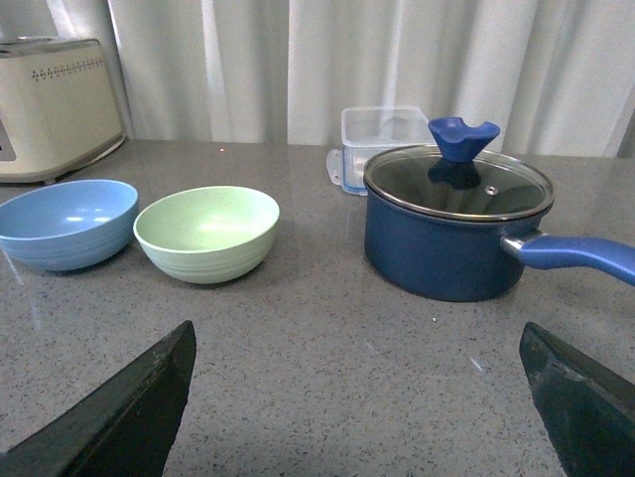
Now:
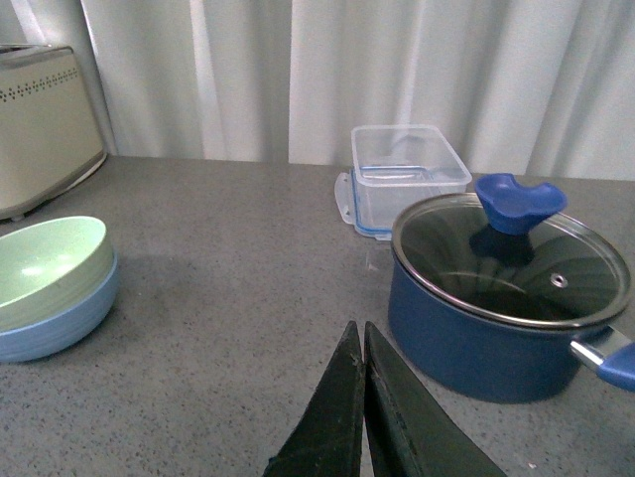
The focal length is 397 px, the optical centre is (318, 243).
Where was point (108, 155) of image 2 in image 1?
[126, 138]
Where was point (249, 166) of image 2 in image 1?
[252, 146]
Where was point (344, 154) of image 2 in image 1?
[337, 136]
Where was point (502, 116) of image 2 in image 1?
[477, 98]
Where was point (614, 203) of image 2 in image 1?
[579, 174]
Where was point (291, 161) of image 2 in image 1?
[289, 142]
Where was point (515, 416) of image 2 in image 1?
[463, 310]
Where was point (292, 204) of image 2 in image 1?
[288, 173]
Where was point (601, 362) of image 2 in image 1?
[521, 246]
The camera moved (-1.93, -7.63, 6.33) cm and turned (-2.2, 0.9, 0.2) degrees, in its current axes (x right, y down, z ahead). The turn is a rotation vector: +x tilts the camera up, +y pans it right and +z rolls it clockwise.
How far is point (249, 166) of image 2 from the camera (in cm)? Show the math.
Match in image 1: (252, 146)
Lens distortion: small
Corrected for the turn = (252, 146) rotated by (2.2, -0.9, -0.2) degrees = (244, 130)
Shift in y = 130 - 166 = -36 px
Pixels from centre = 130 - 243 = -113 px
Depth = (focal length · move down - pixels from centre · move ahead) / shift = (397 · (-7.63) - (-113) · 6.33) / (-36) = (-3029.11 - (-715.29)) / (-36) = -2313.82 / (-36) = 64.3 cm
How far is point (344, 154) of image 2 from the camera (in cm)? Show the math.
Match in image 1: (337, 136)
Lens distortion: small
Corrected for the turn = (337, 136) rotated by (2.2, -0.9, -0.2) degrees = (331, 119)
Shift in y = 119 - 154 = -35 px
Pixels from centre = 119 - 243 = -124 px
Depth = (focal length · move down - pixels from centre · move ahead) / shift = (397 · (-7.63) - (-124) · 6.33) / (-35) = (-3029.11 - (-784.92)) / (-35) = -2244.19 / (-35) = 64.1 cm
